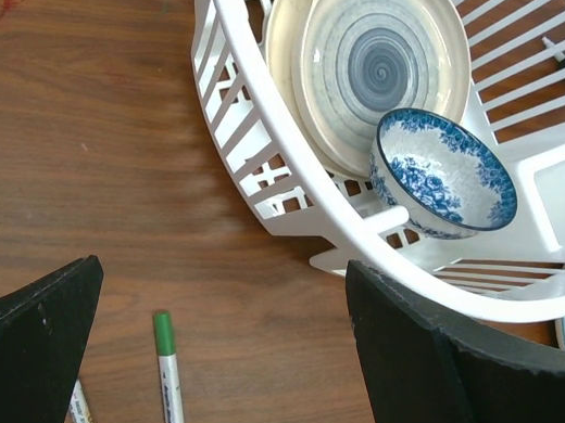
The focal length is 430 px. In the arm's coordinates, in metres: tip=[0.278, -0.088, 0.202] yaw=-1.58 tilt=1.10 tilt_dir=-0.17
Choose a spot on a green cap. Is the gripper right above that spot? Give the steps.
Green cap: pixel (162, 320)
Where the gripper would land: (156, 285)
Error right in the picture ~ 0.005 m
Error up in the picture ~ -0.026 m
Picture right, in the arm's axes = (cos(yaw), sin(yaw)) = (cos(-1.58), sin(-1.58)) = (-0.009, -1.000)
Picture up, in the arm's axes = (-sin(yaw), cos(yaw)) = (1.000, -0.009)
Move = error right * picture right + error up * picture up = 0.005 * (-0.009, -1.000) + (-0.026) * (1.000, -0.009) = (-0.026, -0.005) m
New position = tip + move = (0.278, -0.088) + (-0.026, -0.005) = (0.252, -0.093) m
Distance to move = sqrt((-0.026)**2 + (-0.005)**2) = 0.026 m
Lined up (within 0.02 m)? 0.026 >= 0.02, so no
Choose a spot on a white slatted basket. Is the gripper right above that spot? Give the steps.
White slatted basket: pixel (279, 184)
Where the gripper would land: (156, 285)
Error right in the picture ~ 0.058 m
Error up in the picture ~ 0.057 m
Picture right, in the arm's axes = (cos(yaw), sin(yaw)) = (cos(-1.58), sin(-1.58)) = (-0.009, -1.000)
Picture up, in the arm's axes = (-sin(yaw), cos(yaw)) = (1.000, -0.009)
Move = error right * picture right + error up * picture up = 0.058 * (-0.009, -1.000) + 0.057 * (1.000, -0.009) = (0.056, -0.059) m
New position = tip + move = (0.278, -0.088) + (0.056, -0.059) = (0.334, -0.147) m
Distance to move = sqrt(0.056**2 + (-0.059)**2) = 0.081 m
Lined up (within 0.02 m)? 0.081 >= 0.02, so no
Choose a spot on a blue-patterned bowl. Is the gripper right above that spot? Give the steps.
Blue-patterned bowl: pixel (431, 168)
Where the gripper would land: (156, 285)
Error right in the picture ~ 0.227 m
Error up in the picture ~ 0.100 m
Picture right, in the arm's axes = (cos(yaw), sin(yaw)) = (cos(-1.58), sin(-1.58)) = (-0.009, -1.000)
Picture up, in the arm's axes = (-sin(yaw), cos(yaw)) = (1.000, -0.009)
Move = error right * picture right + error up * picture up = 0.227 * (-0.009, -1.000) + 0.100 * (1.000, -0.009) = (0.098, -0.228) m
New position = tip + move = (0.278, -0.088) + (0.098, -0.228) = (0.376, -0.316) m
Distance to move = sqrt(0.098**2 + (-0.228)**2) = 0.248 m
Lined up (within 0.02 m)? 0.248 >= 0.02, so no
